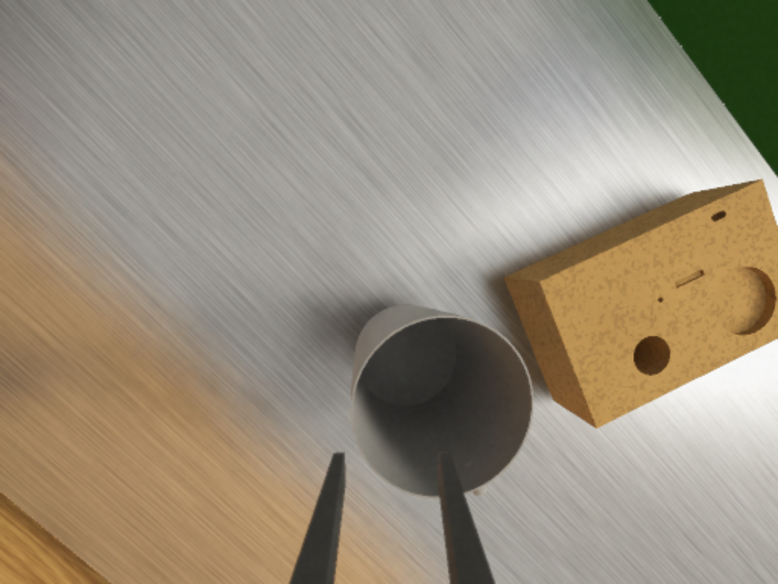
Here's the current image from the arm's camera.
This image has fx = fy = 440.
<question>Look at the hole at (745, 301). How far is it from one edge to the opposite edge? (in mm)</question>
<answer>51 mm</answer>
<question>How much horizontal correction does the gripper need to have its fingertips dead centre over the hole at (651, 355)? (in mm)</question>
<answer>210 mm</answer>
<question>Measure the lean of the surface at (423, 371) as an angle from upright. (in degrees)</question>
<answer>90°</answer>
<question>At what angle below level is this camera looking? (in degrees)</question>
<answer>82°</answer>
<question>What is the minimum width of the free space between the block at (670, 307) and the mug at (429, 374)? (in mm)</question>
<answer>55 mm</answer>
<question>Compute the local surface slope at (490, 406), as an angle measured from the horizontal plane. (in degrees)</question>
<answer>87°</answer>
